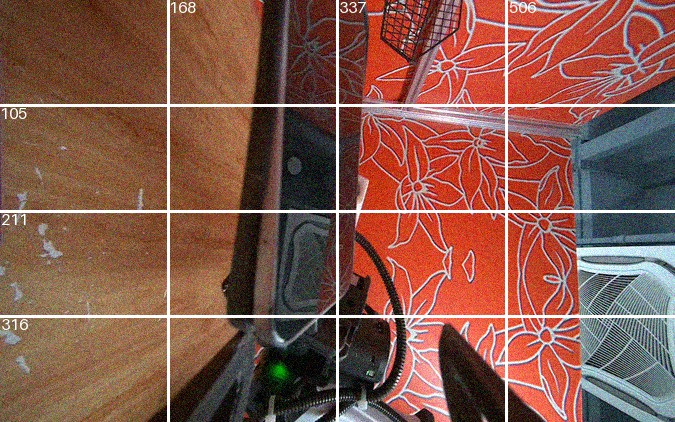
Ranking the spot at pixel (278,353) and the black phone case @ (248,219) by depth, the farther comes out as the spot at pixel (278,353).
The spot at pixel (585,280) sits 173.0 cm from the camera.
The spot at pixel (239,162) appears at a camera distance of 51.2 cm.
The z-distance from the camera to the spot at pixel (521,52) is 53.5 cm.
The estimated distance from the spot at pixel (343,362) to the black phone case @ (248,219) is 20.2 cm.
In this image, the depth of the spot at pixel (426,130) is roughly 78.1 cm.
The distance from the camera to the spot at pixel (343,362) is 22.1 cm.
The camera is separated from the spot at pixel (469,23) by 49.2 cm.
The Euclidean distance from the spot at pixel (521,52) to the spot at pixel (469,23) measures 15.1 cm.
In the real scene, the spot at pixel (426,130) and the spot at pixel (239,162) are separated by 58.3 cm, point to point.
